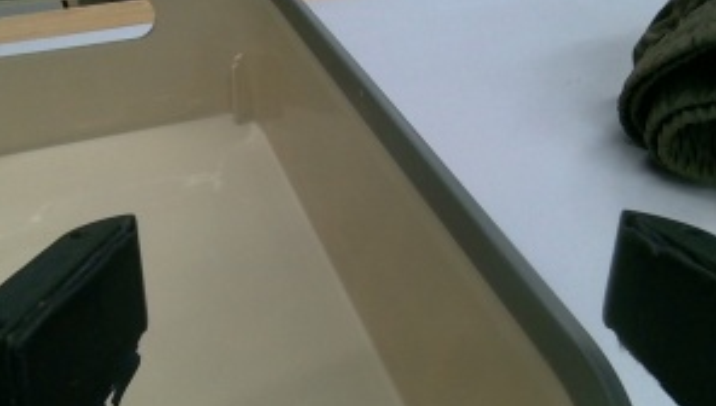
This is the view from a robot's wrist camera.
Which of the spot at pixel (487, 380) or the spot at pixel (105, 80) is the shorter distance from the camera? The spot at pixel (487, 380)
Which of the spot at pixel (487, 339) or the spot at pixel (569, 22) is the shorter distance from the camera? The spot at pixel (487, 339)
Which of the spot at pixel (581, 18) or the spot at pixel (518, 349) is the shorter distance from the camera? The spot at pixel (518, 349)
